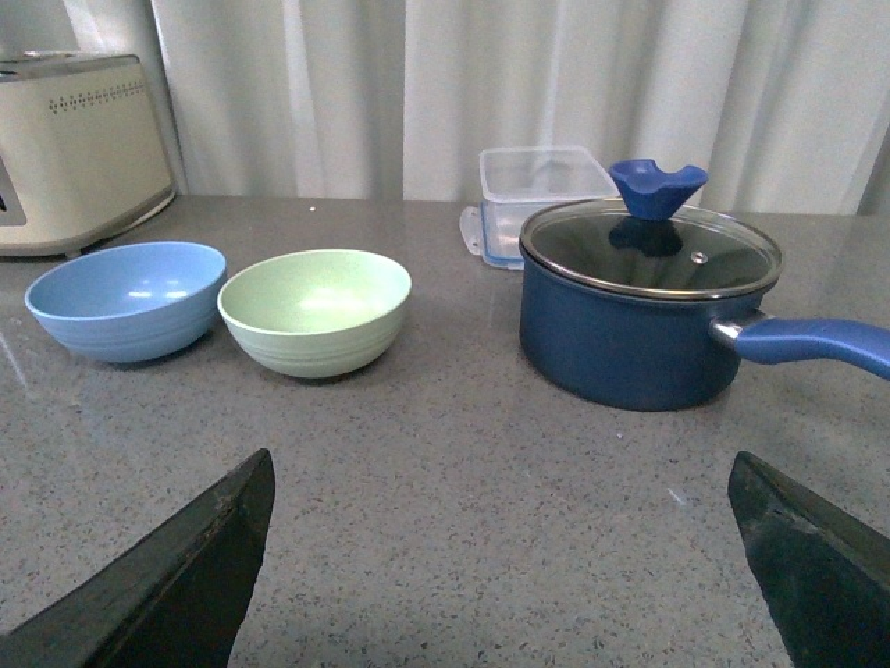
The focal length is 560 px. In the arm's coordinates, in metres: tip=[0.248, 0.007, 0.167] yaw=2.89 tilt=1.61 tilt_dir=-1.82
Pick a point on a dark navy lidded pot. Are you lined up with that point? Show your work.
Dark navy lidded pot: pixel (648, 299)
Where the gripper would land, going straight down: below the picture
Error right in the picture ~ 0.103 m
Error up in the picture ~ 0.208 m
Picture right, in the arm's axes = (cos(yaw), sin(yaw)) = (cos(2.89), sin(2.89)) = (-0.969, 0.249)
Picture up, in the arm's axes = (-sin(yaw), cos(yaw)) = (-0.249, -0.969)
Move = error right * picture right + error up * picture up = 0.103 * (-0.969, 0.249) + 0.208 * (-0.249, -0.969) = (-0.152, -0.176) m
Target = tip + move = (0.248, 0.007) + (-0.152, -0.176) = (0.096, -0.169) m
Length of the move = sqrt((-0.152)**2 + (-0.176)**2) = 0.233 m
Lined up (within 0.02 m)? 0.233 >= 0.02, so no
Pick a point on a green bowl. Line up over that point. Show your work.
Green bowl: pixel (316, 311)
Where the gripper would land, going straight down: below the picture
Error right in the picture ~ -0.118 m
Error up in the picture ~ 0.329 m
Picture right, in the arm's axes = (cos(yaw), sin(yaw)) = (cos(2.89), sin(2.89)) = (-0.969, 0.249)
Picture up, in the arm's axes = (-sin(yaw), cos(yaw)) = (-0.249, -0.969)
Move = error right * picture right + error up * picture up = -0.118 * (-0.969, 0.249) + 0.329 * (-0.249, -0.969) = (0.032, -0.348) m
Target = tip + move = (0.248, 0.007) + (0.032, -0.348) = (0.280, -0.341) m
Length of the move = sqrt(0.032**2 + (-0.348)**2) = 0.349 m
Already lined up (within 0.02 m)? 0.349 >= 0.02, so no
